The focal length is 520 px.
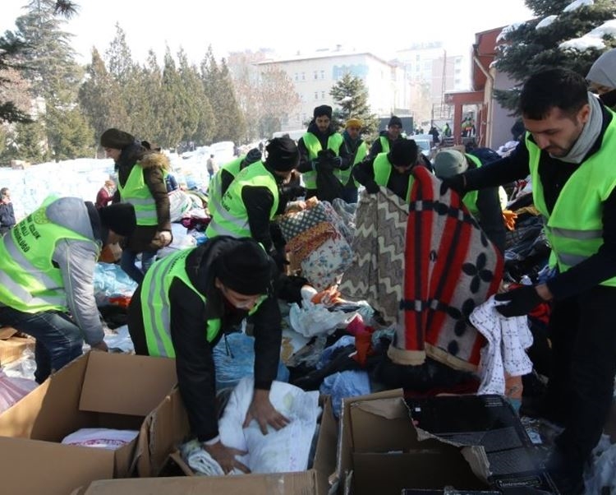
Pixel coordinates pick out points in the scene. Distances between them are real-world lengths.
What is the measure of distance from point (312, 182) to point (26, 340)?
10.3 ft

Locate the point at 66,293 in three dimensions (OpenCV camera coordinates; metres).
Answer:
(-1.09, 0.21, 2.35)

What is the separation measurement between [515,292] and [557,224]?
1.00 feet

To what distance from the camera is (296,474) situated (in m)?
1.45

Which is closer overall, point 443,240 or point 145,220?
point 443,240

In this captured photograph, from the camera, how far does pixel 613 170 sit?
1626mm

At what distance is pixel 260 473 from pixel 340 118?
64.2 ft

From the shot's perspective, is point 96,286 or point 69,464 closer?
point 69,464

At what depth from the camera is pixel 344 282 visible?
2.83m

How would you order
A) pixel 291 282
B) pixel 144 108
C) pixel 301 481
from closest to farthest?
pixel 301 481 → pixel 291 282 → pixel 144 108

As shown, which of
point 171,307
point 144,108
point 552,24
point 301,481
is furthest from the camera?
point 144,108

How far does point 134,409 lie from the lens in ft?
6.75

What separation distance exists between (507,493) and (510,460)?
162mm

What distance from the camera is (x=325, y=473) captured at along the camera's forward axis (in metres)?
1.69

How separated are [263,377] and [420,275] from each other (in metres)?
0.80

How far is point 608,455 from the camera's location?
2.01 m

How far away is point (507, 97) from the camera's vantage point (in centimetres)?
926

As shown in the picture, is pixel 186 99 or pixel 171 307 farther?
pixel 186 99

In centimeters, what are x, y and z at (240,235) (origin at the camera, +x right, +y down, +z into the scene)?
(-42, -7, 321)

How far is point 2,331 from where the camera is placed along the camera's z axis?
3500mm

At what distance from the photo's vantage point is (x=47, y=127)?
75.9 feet

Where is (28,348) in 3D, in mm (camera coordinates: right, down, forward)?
(-1913, 688, 3553)

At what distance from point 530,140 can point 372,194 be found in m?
0.88
